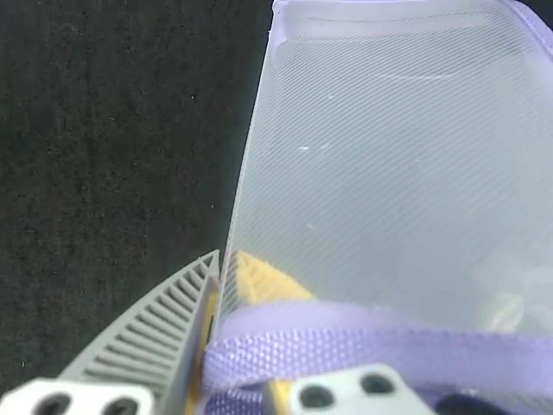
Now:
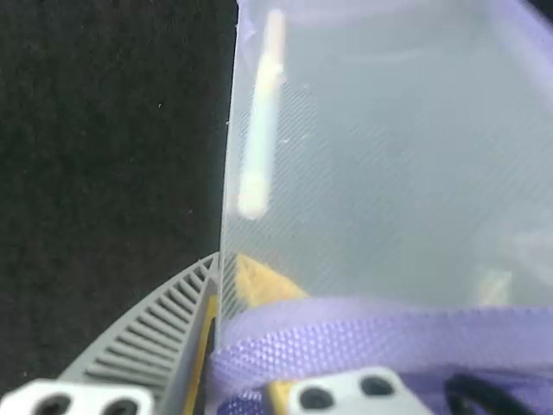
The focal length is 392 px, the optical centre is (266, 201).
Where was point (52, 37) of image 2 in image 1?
[91, 21]
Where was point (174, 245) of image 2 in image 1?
[193, 239]
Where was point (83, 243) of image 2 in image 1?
[100, 230]
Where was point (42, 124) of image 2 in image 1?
[72, 107]
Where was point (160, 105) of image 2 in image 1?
[192, 97]
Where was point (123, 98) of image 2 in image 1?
[156, 87]
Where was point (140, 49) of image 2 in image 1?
[178, 40]
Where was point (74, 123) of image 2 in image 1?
[104, 108]
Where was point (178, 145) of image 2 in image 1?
[206, 138]
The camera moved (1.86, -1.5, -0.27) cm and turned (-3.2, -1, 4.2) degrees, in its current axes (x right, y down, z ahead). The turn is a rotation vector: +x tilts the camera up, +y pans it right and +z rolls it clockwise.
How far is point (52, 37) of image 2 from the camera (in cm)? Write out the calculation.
Same point in image 1: (91, 21)
Lens distortion: small
Corrected for the turn = (91, 21) rotated by (3.2, 1, -4.2) degrees = (81, 9)
Disparity in x = 81 - 52 = 29 px
Pixels from centre = 81 - 266 = -185 px
Depth = (focal length · move right - pixels from centre · move ahead) / disparity = (392 · 1.86 - (-185) · (-0.27)) / 29 = (729.12 - 49.95) / 29 = 679.17 / 29 = 23.4 cm
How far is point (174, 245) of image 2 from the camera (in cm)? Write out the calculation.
Same point in image 1: (193, 239)
Lens distortion: small
Corrected for the turn = (193, 239) rotated by (3.2, 1, -4.2) degrees = (202, 222)
Disparity in x = 202 - 174 = 28 px
Pixels from centre = 202 - 266 = -64 px
Depth = (focal length · move right - pixels from centre · move ahead) / disparity = (392 · 1.86 - (-64) · (-0.27)) / 28 = (729.12 - 17.28) / 28 = 711.84 / 28 = 25.4 cm
